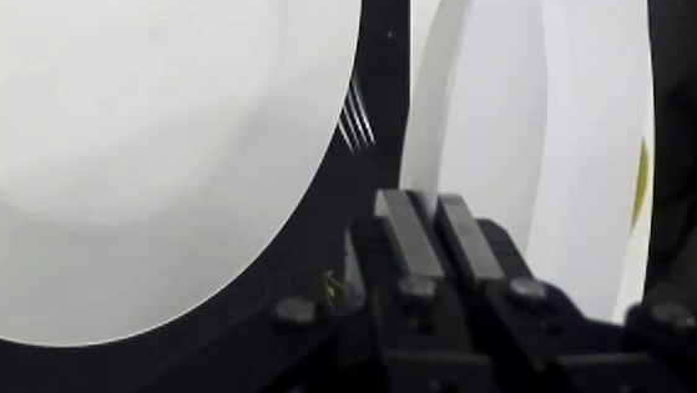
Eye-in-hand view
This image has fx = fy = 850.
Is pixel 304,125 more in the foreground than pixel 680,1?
yes

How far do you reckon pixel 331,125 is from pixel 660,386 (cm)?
30.1 centimeters

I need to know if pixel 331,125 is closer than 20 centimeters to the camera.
no

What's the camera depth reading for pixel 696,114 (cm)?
310.1 centimeters

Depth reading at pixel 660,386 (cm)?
10.5 centimeters

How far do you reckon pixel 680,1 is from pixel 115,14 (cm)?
274.4 centimeters

